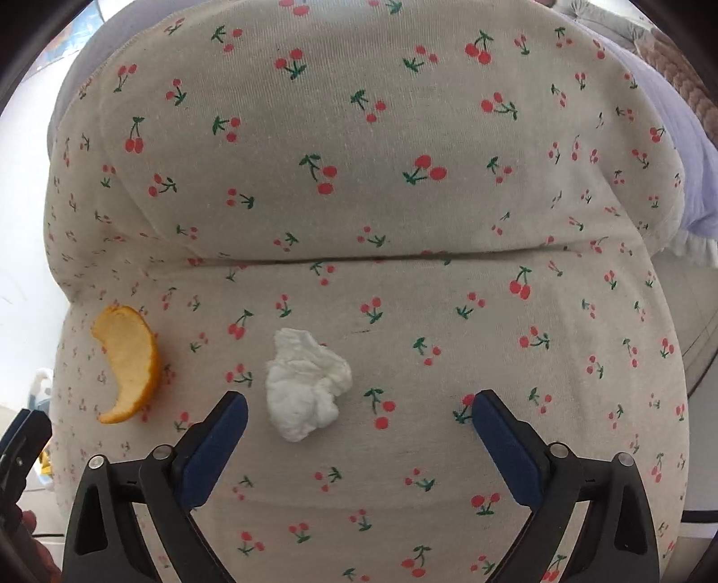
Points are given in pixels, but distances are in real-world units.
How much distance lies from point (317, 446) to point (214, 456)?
51 millimetres

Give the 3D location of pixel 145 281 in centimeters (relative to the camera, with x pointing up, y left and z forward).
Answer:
(2.8, 17.7, 17.5)

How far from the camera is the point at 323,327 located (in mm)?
136

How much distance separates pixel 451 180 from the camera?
0.331 feet

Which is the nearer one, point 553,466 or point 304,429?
point 553,466

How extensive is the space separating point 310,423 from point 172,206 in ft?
0.387

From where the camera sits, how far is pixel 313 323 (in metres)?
0.138

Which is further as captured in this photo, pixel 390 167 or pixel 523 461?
pixel 390 167

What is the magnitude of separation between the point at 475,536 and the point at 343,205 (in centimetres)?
15.7

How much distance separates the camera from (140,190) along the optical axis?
90 mm

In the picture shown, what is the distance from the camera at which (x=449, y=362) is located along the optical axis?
0.394 feet

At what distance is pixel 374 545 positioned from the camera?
0.092 meters

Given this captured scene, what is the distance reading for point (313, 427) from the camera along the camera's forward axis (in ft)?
0.350

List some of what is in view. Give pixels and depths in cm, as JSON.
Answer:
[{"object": "cherry-print cushion", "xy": [380, 188], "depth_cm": 10.3}]

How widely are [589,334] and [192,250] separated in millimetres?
226

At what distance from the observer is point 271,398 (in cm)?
10.9

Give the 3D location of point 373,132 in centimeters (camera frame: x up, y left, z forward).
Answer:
(6.8, -0.4, 8.6)

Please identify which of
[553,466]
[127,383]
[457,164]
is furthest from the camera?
[127,383]
